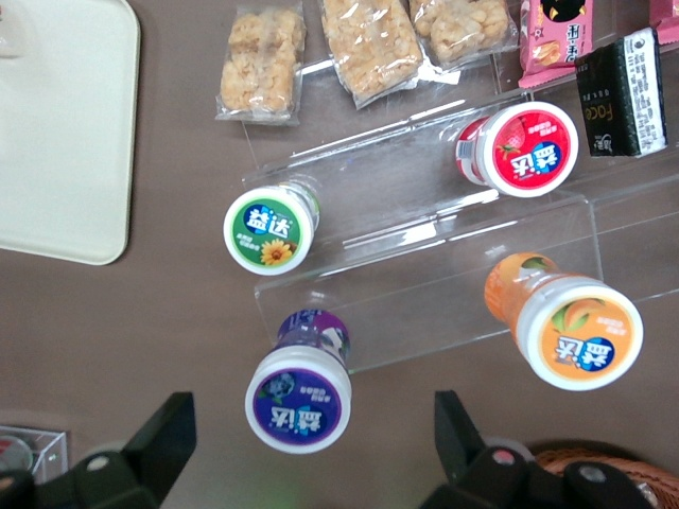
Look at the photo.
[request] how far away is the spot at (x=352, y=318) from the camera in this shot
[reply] Roughly 0.286 m from the viewpoint.
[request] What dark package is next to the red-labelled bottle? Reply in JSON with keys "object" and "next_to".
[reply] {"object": "black box", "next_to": "red-labelled bottle"}
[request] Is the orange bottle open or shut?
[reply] The orange bottle is shut, with its lid on.
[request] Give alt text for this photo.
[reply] Small round bottles and packaged snacks sit around clear plastic trays on a brown surface, with black gripper fingers below.
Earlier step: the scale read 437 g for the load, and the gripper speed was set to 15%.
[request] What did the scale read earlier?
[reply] The scale read 437 g.
